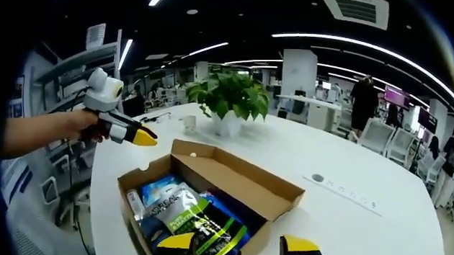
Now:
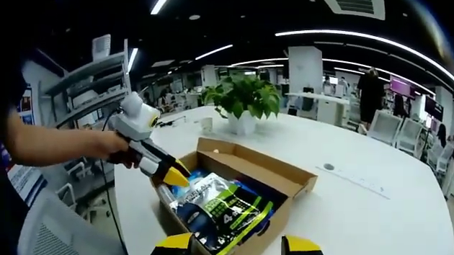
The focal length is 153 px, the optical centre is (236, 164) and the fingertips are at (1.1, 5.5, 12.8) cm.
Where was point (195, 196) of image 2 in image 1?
[162, 209]
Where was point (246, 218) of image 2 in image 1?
[214, 244]
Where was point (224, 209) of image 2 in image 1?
[191, 229]
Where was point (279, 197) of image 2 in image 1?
[256, 219]
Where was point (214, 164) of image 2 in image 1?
[188, 171]
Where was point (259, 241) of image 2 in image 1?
out of view
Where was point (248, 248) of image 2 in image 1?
out of view
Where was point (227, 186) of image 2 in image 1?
[196, 201]
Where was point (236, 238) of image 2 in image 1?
out of view
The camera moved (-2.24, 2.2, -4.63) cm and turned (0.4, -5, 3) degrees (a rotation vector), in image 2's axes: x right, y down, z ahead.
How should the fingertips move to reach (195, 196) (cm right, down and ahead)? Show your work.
Match in image 1: (162, 209)
Lens distortion: too large to triangulate
Estimated depth ≈ 28.1 cm
Right of the camera ≈ -7.9 cm
Down from the camera ≈ 6.1 cm
Offset = (right, down, depth) - fingertips = (-7.9, 6.1, 28.1) - (1.1, 5.5, 12.8) = (-9.0, 0.6, 15.3) cm
If I closed now, would that point be between the fingertips? no
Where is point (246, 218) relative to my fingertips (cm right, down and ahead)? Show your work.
Match in image 1: (214, 244)
Lens distortion: too large to triangulate
Estimated depth ≈ 22.0 cm
Right of the camera ≈ 1.4 cm
Down from the camera ≈ 8.2 cm
Offset = (right, down, depth) - fingertips = (1.4, 8.2, 22.0) - (1.1, 5.5, 12.8) = (0.3, 2.7, 9.2) cm
If I closed now, would that point be between the fingertips? no
